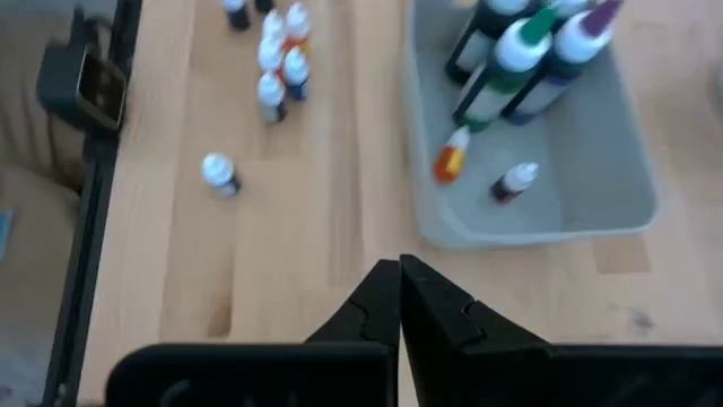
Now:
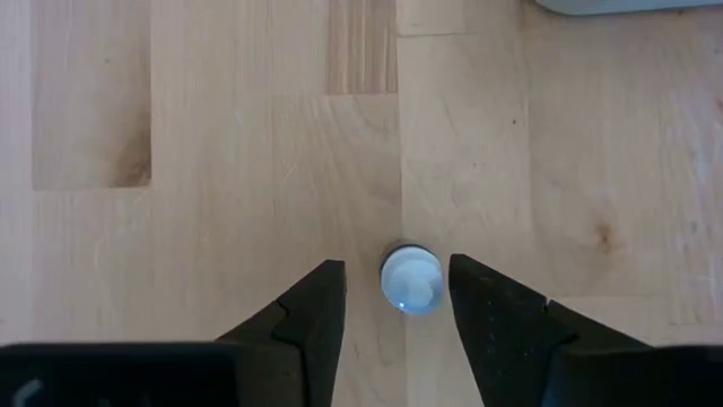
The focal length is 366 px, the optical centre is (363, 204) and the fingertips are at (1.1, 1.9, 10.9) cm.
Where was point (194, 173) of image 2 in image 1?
[255, 330]
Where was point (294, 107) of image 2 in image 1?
[313, 295]
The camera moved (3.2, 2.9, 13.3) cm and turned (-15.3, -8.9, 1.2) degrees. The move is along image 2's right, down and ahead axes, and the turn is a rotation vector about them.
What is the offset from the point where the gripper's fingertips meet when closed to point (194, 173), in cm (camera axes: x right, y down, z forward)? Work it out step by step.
Same point in image 1: (255, 330)
Lens distortion: small
With the camera's turn undone = (255, 330) rotated by (15.3, 8.9, -1.2) degrees = (320, 227)
Shift in x = 320 - 194 = 126 px
Pixels from centre = 320 - 363 = -43 px
Depth = (focal length * move right - pixels from centre * move ahead) / shift = (366 * 3.2 - (-43) * 13.3) / 126 = (1171.2 - (-571.9)) / 126 = 1743.1 / 126 = 13.8 cm
Right of the camera = (x - centre x) * depth / focal length = (194 - 363) * 13.8 / 366 = -6.4 cm
Down from the camera = (y - centre y) * depth / focal length = (173 - 204) * 13.8 / 366 = -1.2 cm
Offset = (right, down, depth) - fingertips = (-6.4, -1.2, 13.8) - (1.1, 1.9, 10.9) = (-7.5, -3.1, 2.9) cm
Between the fingers? no
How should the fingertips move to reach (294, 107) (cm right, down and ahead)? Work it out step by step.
Same point in image 1: (313, 295)
Lens distortion: small
With the camera's turn undone = (313, 295) rotated by (15.3, 8.9, -1.2) degrees = (372, 195)
Shift in y = 195 - 107 = 88 px
Pixels from centre = 195 - 204 = -9 px
Depth = (focal length * move down - pixels from centre * move ahead) / shift = (366 * 2.9 - (-9) * 13.3) / 88 = (1061.4 - (-119.7)) / 88 = 1181.1 / 88 = 13.4 cm
Right of the camera = (x - centre x) * depth / focal length = (294 - 363) * 13.4 / 366 = -2.5 cm
Down from the camera = (y - centre y) * depth / focal length = (107 - 204) * 13.4 / 366 = -3.6 cm
Offset = (right, down, depth) - fingertips = (-2.5, -3.6, 13.4) - (1.1, 1.9, 10.9) = (-3.6, -5.5, 2.5) cm
Between the fingers? no
